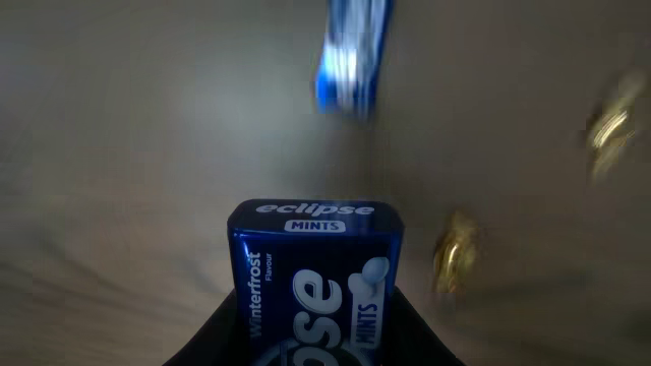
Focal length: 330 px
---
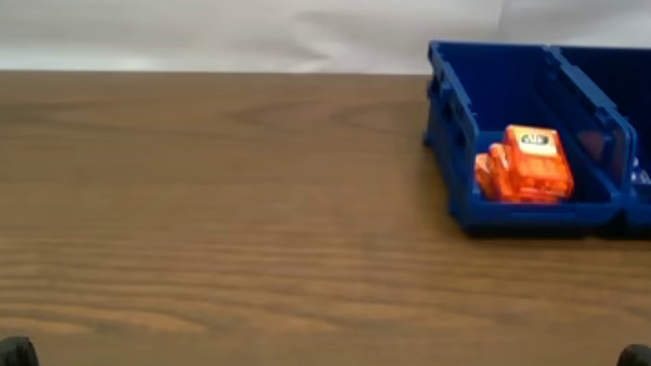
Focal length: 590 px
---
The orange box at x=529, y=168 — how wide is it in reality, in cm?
3.8 centimetres

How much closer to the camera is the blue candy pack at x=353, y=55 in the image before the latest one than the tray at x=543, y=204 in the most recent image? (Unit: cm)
15.1 centimetres

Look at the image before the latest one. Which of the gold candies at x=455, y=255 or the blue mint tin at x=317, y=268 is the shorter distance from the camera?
The blue mint tin

